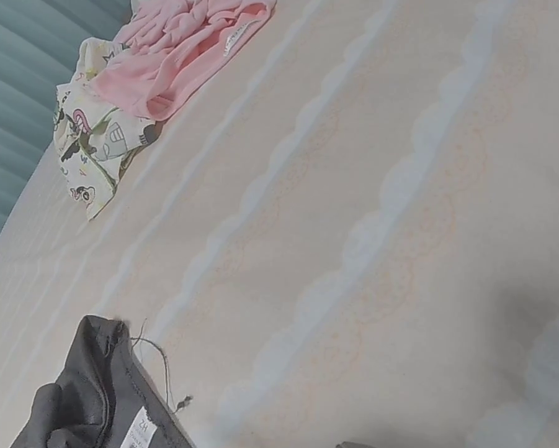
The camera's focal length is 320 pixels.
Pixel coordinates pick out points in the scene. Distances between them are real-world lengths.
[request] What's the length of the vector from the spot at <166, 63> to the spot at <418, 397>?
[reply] I get 34.7 centimetres.
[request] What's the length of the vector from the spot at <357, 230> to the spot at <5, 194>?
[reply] I get 173.6 centimetres.
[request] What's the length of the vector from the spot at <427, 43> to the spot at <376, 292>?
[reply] I get 13.8 centimetres.
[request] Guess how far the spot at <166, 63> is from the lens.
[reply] The depth is 31.2 centimetres.
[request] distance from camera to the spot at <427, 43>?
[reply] I'd say 16.7 centimetres.
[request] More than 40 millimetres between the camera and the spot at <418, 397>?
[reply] Yes
